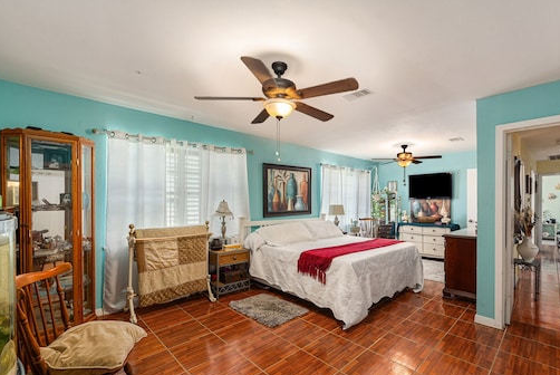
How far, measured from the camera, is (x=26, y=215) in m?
2.61

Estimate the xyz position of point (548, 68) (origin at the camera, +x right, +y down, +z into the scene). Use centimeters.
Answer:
(226, -99, 218)

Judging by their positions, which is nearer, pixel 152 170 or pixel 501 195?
pixel 501 195

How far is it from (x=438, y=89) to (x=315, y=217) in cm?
348

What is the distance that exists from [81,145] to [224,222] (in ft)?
6.48

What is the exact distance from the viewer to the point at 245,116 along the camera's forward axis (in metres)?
3.76

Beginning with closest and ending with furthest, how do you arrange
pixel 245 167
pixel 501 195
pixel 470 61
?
pixel 470 61, pixel 501 195, pixel 245 167

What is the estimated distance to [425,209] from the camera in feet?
21.2

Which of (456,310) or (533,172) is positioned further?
(533,172)

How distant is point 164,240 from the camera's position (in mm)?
3376

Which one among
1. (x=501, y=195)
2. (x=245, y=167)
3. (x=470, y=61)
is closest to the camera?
(x=470, y=61)

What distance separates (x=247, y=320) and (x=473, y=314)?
8.51ft

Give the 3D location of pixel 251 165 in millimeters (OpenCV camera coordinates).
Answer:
(-454, -352, 4740)

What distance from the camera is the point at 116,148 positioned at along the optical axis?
3.40m

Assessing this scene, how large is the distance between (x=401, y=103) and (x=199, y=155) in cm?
276

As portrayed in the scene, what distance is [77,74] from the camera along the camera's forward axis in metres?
2.65

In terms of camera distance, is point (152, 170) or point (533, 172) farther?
point (533, 172)

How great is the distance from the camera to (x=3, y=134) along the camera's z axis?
2653 millimetres

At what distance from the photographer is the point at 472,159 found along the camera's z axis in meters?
5.91

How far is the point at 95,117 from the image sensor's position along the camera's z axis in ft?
10.9

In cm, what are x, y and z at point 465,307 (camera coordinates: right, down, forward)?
(229, 148, 313)

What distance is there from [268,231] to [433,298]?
2.48 meters

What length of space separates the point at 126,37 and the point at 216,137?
2.28 m
